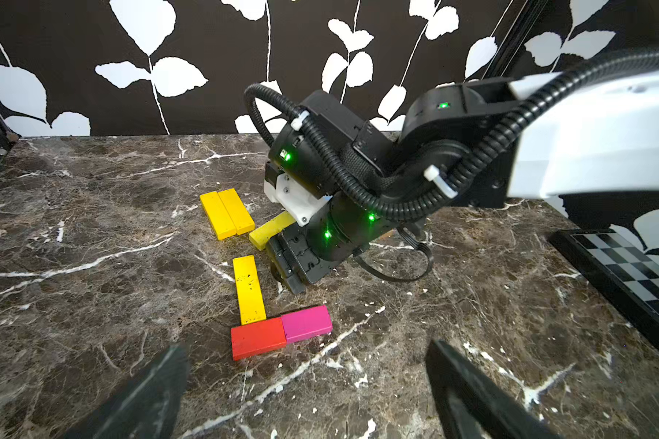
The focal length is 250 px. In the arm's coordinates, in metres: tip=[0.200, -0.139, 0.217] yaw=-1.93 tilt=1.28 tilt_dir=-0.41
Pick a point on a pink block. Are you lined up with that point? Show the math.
Pink block: at (308, 323)
Spot straight below the gripper: (270, 434)
Error right in the image ≈ 0.036 m
Error up in the image ≈ 0.097 m
Image right, in the arm's axes = (cos(yaw), sin(yaw)) = (cos(-1.93), sin(-1.93)) = (-0.352, -0.936)
Image up, in the arm's axes = (-sin(yaw), cos(yaw)) = (0.936, -0.352)
Move = error right * image right + error up * image up = 0.036 * (-0.352, -0.936) + 0.097 * (0.936, -0.352) = (0.078, -0.068) m
New position = tip + move = (0.200, -0.139) + (0.078, -0.068) = (0.278, -0.207) m
Length of the move = sqrt(0.078^2 + (-0.068)^2) = 0.103 m
Lined up (within 0.02 m)? 0.103 >= 0.02, so no
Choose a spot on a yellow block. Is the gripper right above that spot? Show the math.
Yellow block: at (249, 288)
Spot straight below the gripper: (270, 434)
Error right in the image ≈ -0.040 m
Error up in the image ≈ 0.135 m
Image right, in the arm's axes = (cos(yaw), sin(yaw)) = (cos(-1.93), sin(-1.93)) = (-0.352, -0.936)
Image up, in the arm's axes = (-sin(yaw), cos(yaw)) = (0.936, -0.352)
Move = error right * image right + error up * image up = -0.040 * (-0.352, -0.936) + 0.135 * (0.936, -0.352) = (0.140, -0.010) m
New position = tip + move = (0.200, -0.139) + (0.140, -0.010) = (0.340, -0.149) m
Length of the move = sqrt(0.140^2 + (-0.010)^2) = 0.140 m
Lined up (within 0.02 m)? 0.140 >= 0.02, so no
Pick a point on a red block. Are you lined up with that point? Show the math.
Red block: at (258, 337)
Spot straight below the gripper: (270, 434)
Error right in the image ≈ -0.022 m
Error up in the image ≈ 0.077 m
Image right, in the arm's axes = (cos(yaw), sin(yaw)) = (cos(-1.93), sin(-1.93)) = (-0.352, -0.936)
Image up, in the arm's axes = (-sin(yaw), cos(yaw)) = (0.936, -0.352)
Move = error right * image right + error up * image up = -0.022 * (-0.352, -0.936) + 0.077 * (0.936, -0.352) = (0.080, -0.007) m
New position = tip + move = (0.200, -0.139) + (0.080, -0.007) = (0.280, -0.146) m
Length of the move = sqrt(0.080^2 + (-0.007)^2) = 0.080 m
Lined up (within 0.02 m)? 0.080 >= 0.02, so no
